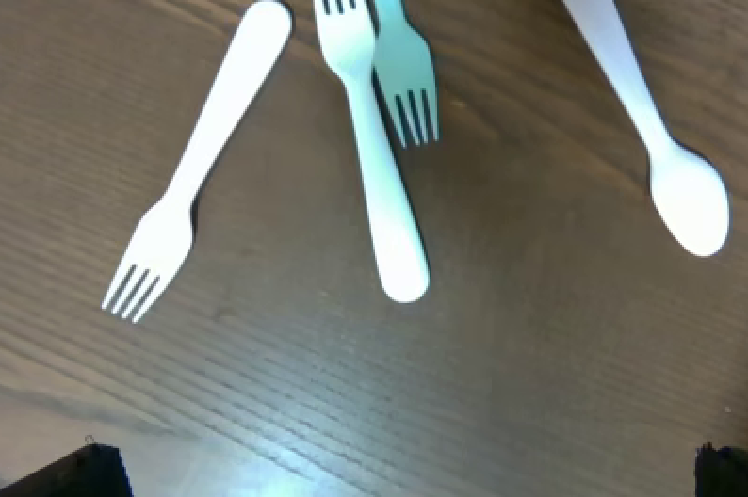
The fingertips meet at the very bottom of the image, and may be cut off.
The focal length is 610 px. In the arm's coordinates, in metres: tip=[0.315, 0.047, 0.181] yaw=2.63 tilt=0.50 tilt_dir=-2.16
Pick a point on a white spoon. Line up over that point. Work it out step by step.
White spoon: pixel (684, 179)
Going straight down, the gripper lands at: (386, 352)
Offset right in the image ≈ 0.139 m
Offset up in the image ≈ 0.083 m
Image right, in the arm's axes = (cos(yaw), sin(yaw)) = (cos(2.63), sin(2.63)) = (-0.872, 0.490)
Image up, in the arm's axes = (-sin(yaw), cos(yaw)) = (-0.490, -0.872)
Move = offset right · image right + offset up · image up = 0.139 · (-0.872, 0.490) + 0.083 · (-0.490, -0.872) = (-0.162, -0.004) m
Target = tip + move = (0.315, 0.047) + (-0.162, -0.004) = (0.153, 0.043) m
Distance to move = √((-0.162)² + (-0.004)²) = 0.162 m
Lined up before the move (within 0.02 m)? 0.162 ≥ 0.02, so no
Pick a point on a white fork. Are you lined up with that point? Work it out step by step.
White fork: pixel (157, 253)
Going straight down, the gripper lands at: (386, 352)
Offset right in the image ≈ -0.106 m
Offset up in the image ≈ 0.045 m
Image right, in the arm's axes = (cos(yaw), sin(yaw)) = (cos(2.63), sin(2.63)) = (-0.872, 0.490)
Image up, in the arm's axes = (-sin(yaw), cos(yaw)) = (-0.490, -0.872)
Move = offset right · image right + offset up · image up = -0.106 · (-0.872, 0.490) + 0.045 · (-0.490, -0.872) = (0.070, -0.091) m
Target = tip + move = (0.315, 0.047) + (0.070, -0.091) = (0.385, -0.044) m
Distance to move = √(0.070² + (-0.091)²) = 0.115 m
Lined up (within 0.02 m)? 0.115 ≥ 0.02, so no
